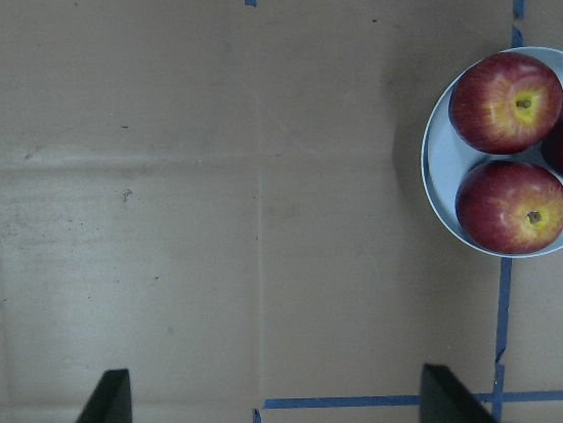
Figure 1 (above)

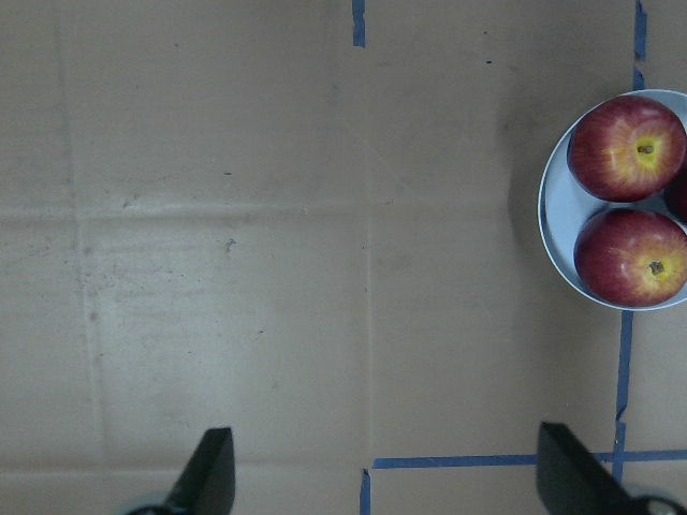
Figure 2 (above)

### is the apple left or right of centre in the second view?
Right.

